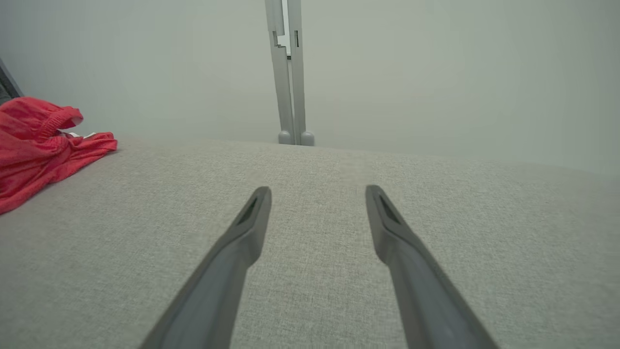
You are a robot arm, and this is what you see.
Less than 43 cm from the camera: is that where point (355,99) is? no
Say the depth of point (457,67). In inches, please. 20.8 in
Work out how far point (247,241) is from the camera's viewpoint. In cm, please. 7.9 cm
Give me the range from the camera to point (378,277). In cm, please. 19.4 cm
